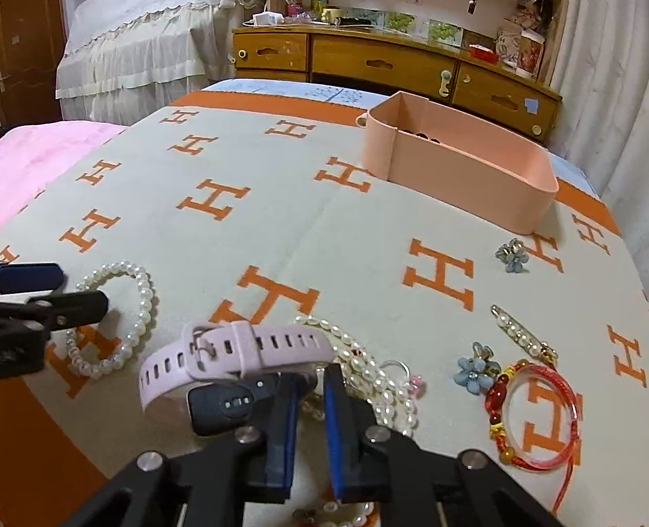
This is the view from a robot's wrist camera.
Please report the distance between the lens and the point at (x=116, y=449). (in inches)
~4.0 inches.
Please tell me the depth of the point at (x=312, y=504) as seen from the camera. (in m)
~0.098 metres.
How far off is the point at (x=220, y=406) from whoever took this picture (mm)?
~103 millimetres.
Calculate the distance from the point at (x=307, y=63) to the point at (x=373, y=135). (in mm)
~951 millimetres.
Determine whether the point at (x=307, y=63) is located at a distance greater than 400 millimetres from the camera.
Yep.
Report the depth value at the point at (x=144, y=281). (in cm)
~16.8 centimetres.
